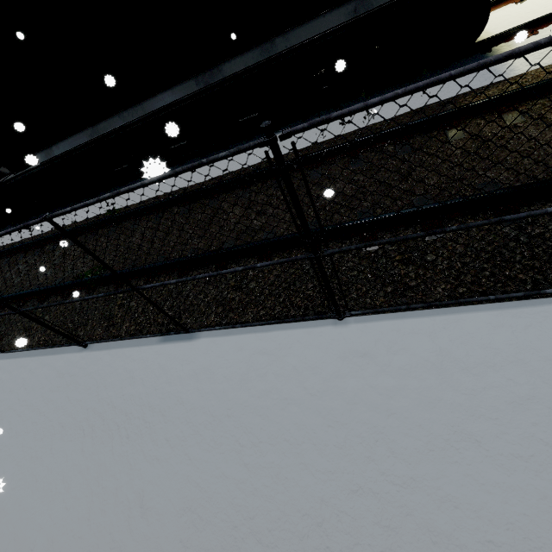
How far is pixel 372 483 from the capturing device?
7.35ft

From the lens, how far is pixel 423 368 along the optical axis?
8.17 feet

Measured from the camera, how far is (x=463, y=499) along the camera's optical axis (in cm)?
200

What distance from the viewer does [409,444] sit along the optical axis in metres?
2.23

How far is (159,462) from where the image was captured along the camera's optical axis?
3.02 metres

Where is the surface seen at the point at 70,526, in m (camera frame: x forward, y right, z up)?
(3.11, -2.32, -2.83)

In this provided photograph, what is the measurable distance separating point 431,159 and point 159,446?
517cm

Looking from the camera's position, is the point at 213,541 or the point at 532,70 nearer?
the point at 213,541

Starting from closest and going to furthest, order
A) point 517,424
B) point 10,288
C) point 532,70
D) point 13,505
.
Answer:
point 517,424 < point 13,505 < point 532,70 < point 10,288

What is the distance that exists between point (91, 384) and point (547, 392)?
5320 mm

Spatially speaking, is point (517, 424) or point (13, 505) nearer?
point (517, 424)

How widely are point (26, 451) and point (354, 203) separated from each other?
19.8 feet

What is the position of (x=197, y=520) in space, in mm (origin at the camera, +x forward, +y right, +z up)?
(2654, -751, -2352)

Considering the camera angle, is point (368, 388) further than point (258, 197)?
No

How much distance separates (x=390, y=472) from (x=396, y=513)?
0.90ft

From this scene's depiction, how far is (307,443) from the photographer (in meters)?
2.50

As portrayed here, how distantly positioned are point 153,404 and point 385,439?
2.65 meters

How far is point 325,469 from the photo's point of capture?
2.38 m

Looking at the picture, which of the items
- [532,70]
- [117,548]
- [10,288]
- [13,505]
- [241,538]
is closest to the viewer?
[241,538]

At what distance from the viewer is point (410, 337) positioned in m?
2.70

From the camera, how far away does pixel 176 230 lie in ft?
18.2

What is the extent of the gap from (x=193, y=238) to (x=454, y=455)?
4.67 meters

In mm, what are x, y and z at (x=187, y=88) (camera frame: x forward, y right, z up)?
(6094, -1952, 4142)
